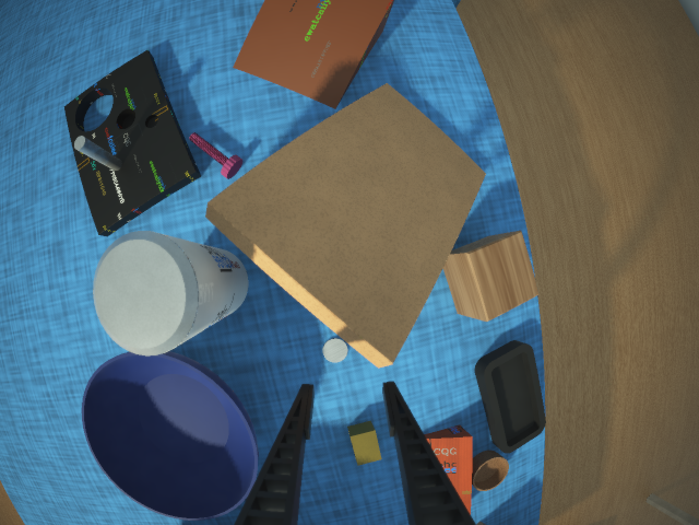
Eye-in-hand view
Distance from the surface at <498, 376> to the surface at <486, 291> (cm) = 10.4
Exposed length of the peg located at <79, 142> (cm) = 5.7
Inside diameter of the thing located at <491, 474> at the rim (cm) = 3.7
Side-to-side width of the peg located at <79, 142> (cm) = 1.0
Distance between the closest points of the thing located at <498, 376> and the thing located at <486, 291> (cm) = 4.8
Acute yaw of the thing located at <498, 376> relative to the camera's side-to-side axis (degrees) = 70
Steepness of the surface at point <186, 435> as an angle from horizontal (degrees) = 0
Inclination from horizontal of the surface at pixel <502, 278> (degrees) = 0
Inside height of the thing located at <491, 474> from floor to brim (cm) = 1.5
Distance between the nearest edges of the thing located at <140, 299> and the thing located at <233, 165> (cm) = 5.4
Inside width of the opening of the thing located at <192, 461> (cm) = 13.9
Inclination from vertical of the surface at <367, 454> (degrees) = 90
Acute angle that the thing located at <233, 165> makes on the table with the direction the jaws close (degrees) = 39
